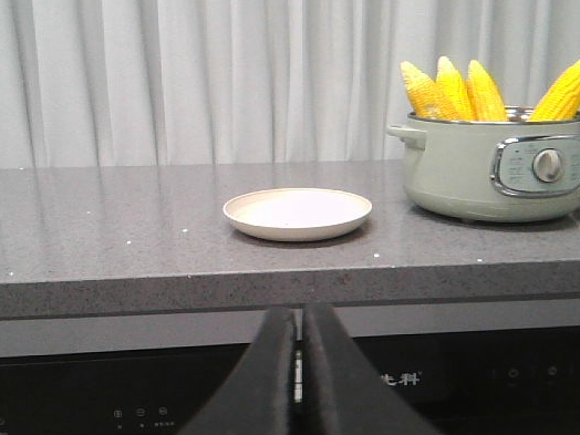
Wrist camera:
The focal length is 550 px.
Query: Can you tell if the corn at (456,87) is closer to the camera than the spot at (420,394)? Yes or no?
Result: No
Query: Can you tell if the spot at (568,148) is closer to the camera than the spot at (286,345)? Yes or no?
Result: No
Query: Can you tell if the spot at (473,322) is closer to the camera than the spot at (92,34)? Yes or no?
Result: Yes
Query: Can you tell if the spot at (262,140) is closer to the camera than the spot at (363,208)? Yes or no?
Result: No
